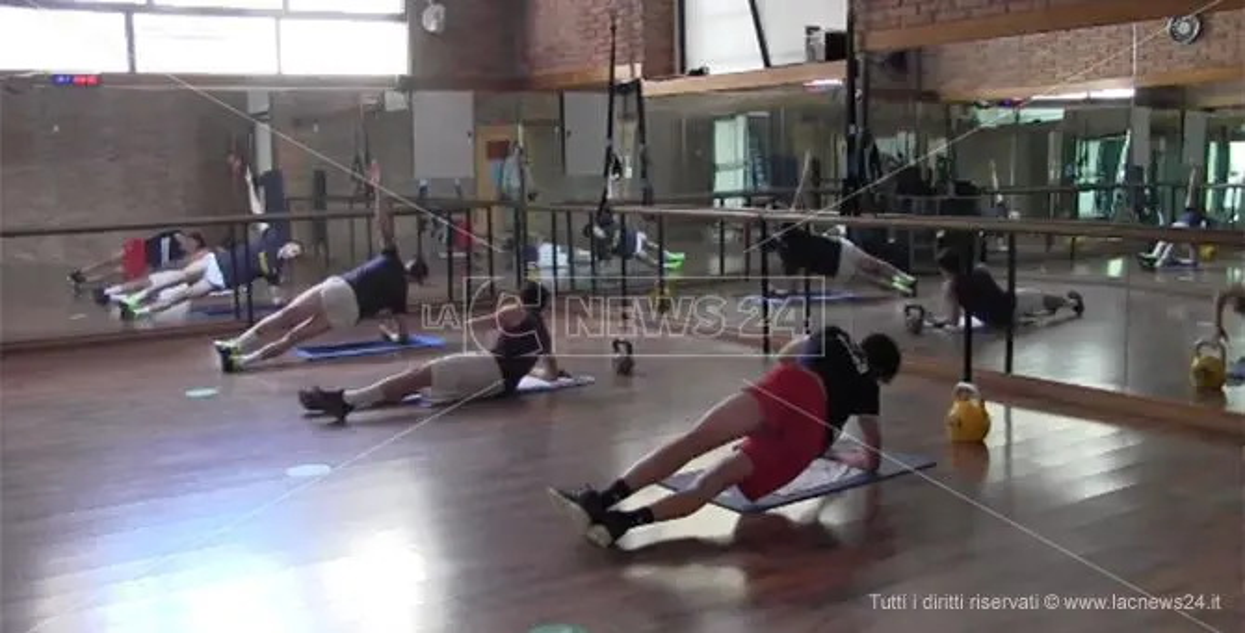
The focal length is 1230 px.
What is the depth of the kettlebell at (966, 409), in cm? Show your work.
Endpoints: (968, 382), (968, 444)
True span ≈ 24.1 cm
Span in the image = 444 - 382 = 62 px
Distance from the camera = focal length × true span / span in the image = 1230 × 24.1 / 62 = 478.1 cm
